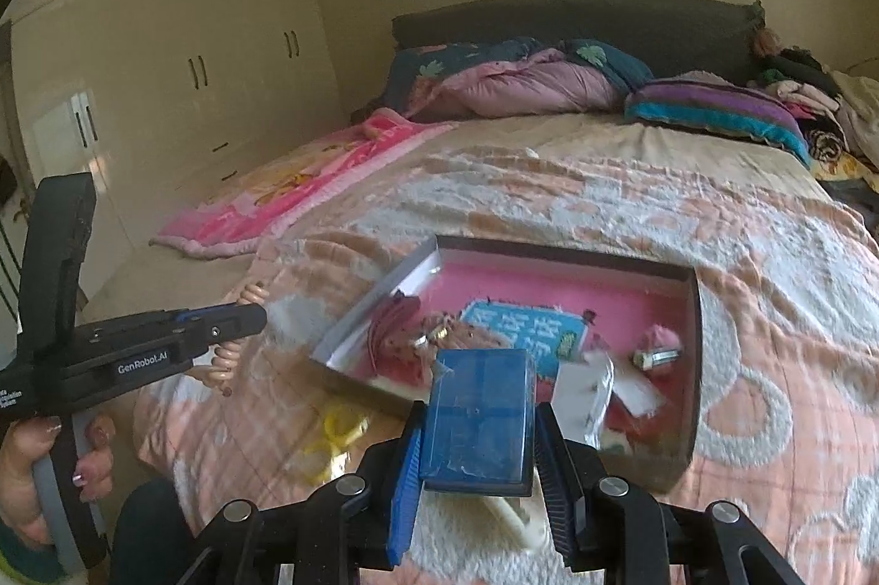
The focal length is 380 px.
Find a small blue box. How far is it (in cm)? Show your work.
Location: (482, 400)
Endpoints: (425, 420), (533, 423)
Span in pixels = √((533 - 425)² + (423 - 420)²) = 108 px
Actual span ≈ 3.0 cm
Depth = focal length × actual span / span in pixels = 380 × 3.0 / 108 = 10.6 cm
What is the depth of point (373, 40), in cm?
210.9
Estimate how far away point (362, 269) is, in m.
0.479
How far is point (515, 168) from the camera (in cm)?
71.7
